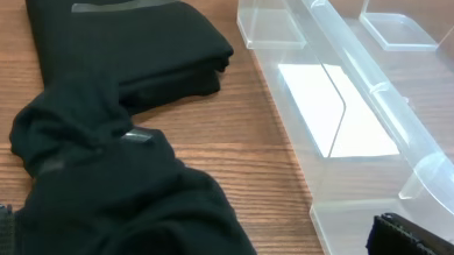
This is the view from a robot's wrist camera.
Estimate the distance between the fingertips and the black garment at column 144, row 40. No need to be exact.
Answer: roughly 25 cm
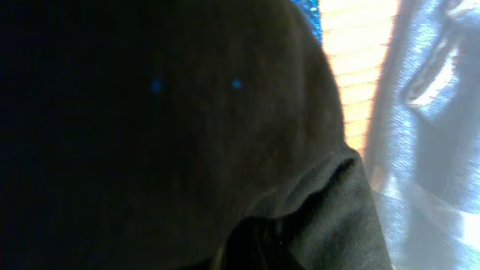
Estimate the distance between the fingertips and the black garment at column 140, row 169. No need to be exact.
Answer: roughly 4 cm
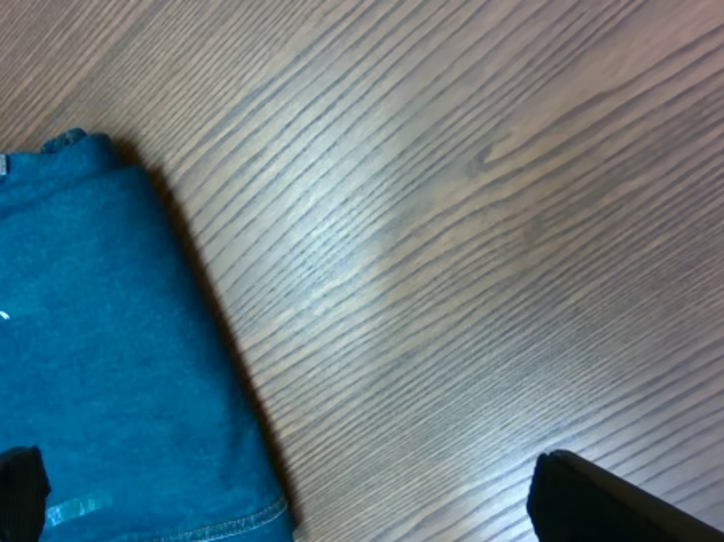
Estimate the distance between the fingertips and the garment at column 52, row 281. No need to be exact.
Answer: roughly 26 cm
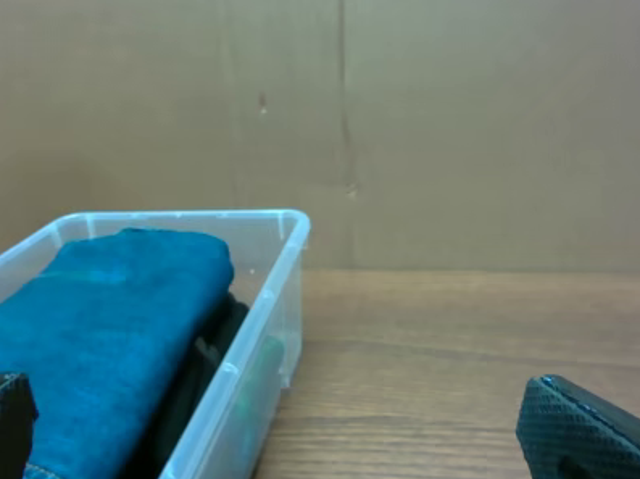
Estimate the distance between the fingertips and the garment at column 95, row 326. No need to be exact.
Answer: roughly 29 cm
